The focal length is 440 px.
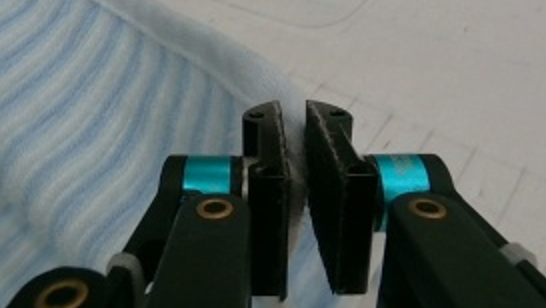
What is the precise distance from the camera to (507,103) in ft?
0.666

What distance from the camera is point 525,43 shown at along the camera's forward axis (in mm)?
222

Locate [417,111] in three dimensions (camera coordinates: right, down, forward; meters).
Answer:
(0.067, -0.021, 0.208)

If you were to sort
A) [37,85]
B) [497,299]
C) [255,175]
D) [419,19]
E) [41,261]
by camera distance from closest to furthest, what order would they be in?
1. [497,299]
2. [255,175]
3. [41,261]
4. [37,85]
5. [419,19]

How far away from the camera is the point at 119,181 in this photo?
0.617ft

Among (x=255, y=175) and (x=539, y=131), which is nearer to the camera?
(x=255, y=175)

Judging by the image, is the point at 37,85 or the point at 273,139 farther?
the point at 37,85

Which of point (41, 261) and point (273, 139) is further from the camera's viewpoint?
point (41, 261)

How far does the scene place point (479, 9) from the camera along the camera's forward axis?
24.0cm

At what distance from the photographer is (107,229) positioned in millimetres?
176

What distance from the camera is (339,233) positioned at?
7.9cm

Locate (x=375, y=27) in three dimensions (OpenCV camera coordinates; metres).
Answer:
(0.057, -0.072, 0.244)

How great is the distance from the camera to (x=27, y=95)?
0.210 metres

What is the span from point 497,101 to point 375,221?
154mm

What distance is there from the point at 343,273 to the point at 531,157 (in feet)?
0.467

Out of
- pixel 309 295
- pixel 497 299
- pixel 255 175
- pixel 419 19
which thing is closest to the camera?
pixel 497 299

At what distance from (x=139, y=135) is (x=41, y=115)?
5.2cm

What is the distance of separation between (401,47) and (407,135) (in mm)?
58

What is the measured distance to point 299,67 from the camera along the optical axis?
0.235m

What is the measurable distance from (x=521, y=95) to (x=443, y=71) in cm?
3.6

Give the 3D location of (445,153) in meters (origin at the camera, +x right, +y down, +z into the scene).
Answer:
(0.074, -0.001, 0.193)

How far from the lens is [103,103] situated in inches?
8.28

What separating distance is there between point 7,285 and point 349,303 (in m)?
0.144
